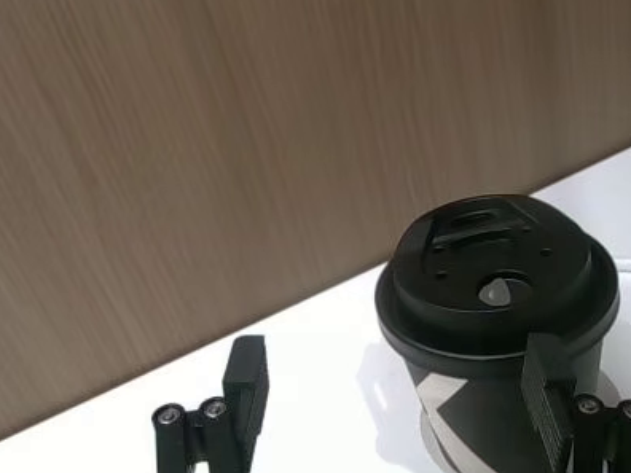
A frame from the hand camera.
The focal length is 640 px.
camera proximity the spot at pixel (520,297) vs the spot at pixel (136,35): spot at pixel (520,297)
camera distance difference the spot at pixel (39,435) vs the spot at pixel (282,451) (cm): 6.3
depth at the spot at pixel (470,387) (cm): 18.7
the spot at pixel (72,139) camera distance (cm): 30.7
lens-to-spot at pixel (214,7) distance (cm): 29.6
